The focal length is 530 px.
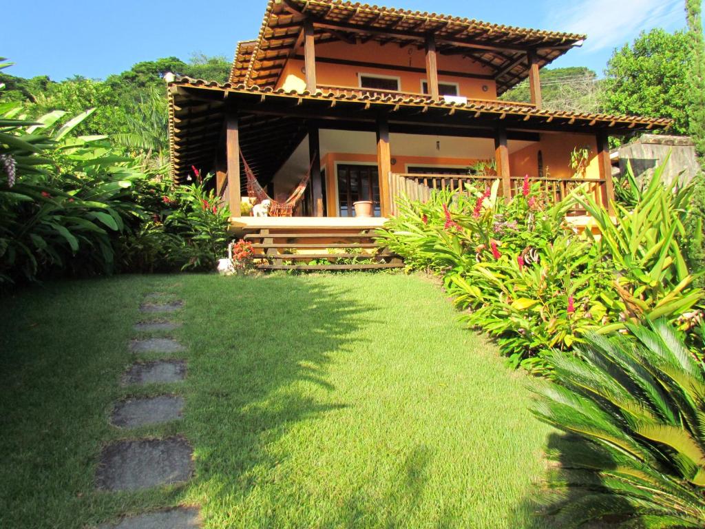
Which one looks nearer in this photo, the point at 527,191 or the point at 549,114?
the point at 527,191

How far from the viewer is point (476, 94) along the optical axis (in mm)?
14609

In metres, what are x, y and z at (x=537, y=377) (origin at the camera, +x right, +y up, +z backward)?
(1.59, -0.98, -4.56)

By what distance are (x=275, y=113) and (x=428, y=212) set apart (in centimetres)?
398

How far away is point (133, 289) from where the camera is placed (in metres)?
6.73

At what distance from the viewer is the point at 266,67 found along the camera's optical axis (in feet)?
42.6

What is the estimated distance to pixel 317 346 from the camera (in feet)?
16.2

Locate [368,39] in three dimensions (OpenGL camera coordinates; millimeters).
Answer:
(379, 5262, -12383)

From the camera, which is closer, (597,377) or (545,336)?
(597,377)

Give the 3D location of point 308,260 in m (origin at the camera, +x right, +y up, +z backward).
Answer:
(-0.78, 0.07, -9.27)

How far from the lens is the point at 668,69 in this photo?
65.6 ft

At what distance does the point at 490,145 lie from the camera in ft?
46.9

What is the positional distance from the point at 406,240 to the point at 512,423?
4.05m

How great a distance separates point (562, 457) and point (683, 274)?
1750 millimetres

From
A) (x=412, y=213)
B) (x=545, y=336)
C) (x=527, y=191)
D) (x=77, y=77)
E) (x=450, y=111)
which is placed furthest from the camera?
(x=77, y=77)

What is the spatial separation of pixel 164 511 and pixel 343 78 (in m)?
12.0

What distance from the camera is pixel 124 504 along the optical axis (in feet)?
8.75

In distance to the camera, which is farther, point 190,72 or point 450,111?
point 190,72

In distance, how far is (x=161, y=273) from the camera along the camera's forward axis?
8547 mm

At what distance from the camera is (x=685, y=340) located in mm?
3770

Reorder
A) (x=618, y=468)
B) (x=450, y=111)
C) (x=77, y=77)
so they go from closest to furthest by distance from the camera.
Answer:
1. (x=618, y=468)
2. (x=450, y=111)
3. (x=77, y=77)

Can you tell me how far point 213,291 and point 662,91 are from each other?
66.4ft

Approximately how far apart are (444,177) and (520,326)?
629cm
